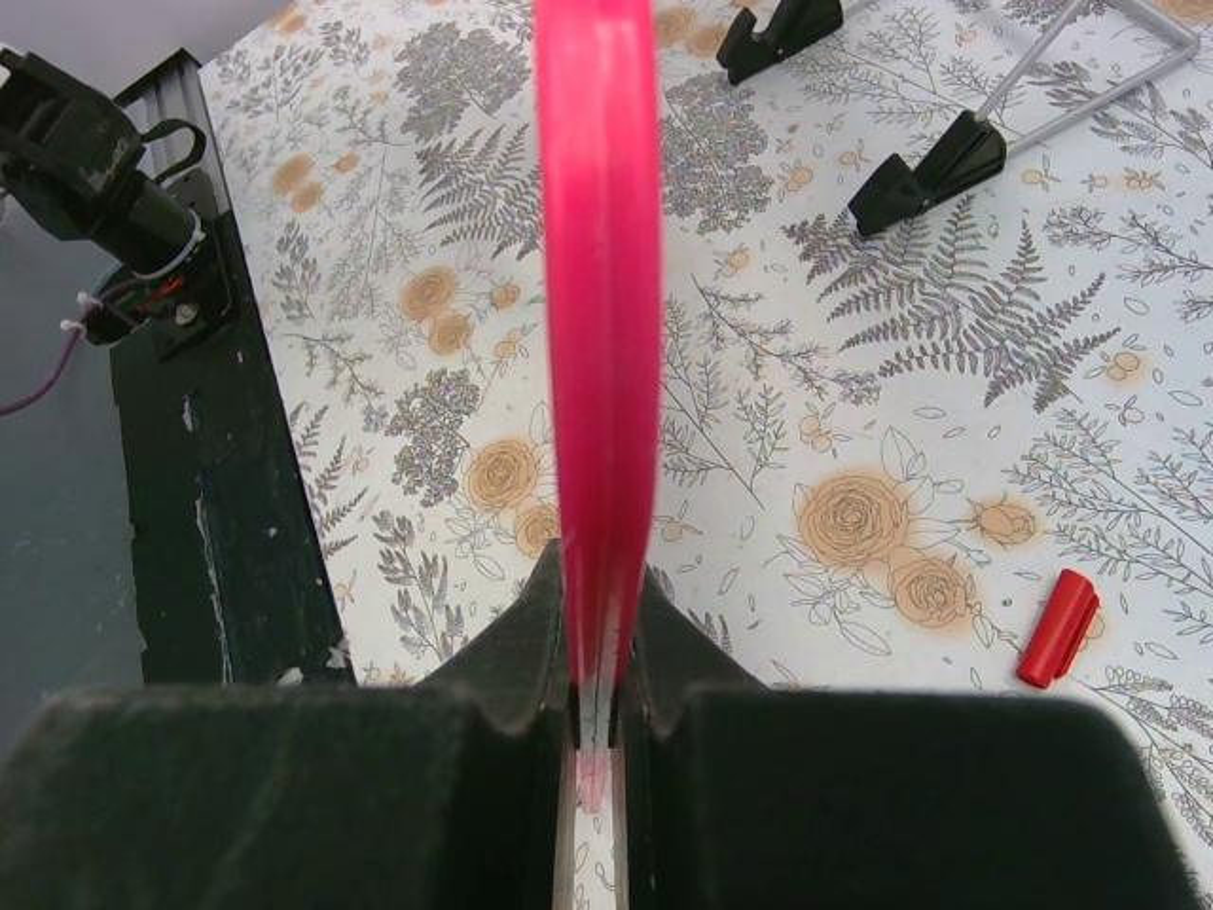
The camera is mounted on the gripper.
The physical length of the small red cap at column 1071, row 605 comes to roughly 0.042 m.
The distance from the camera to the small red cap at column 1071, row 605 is 0.258 m.
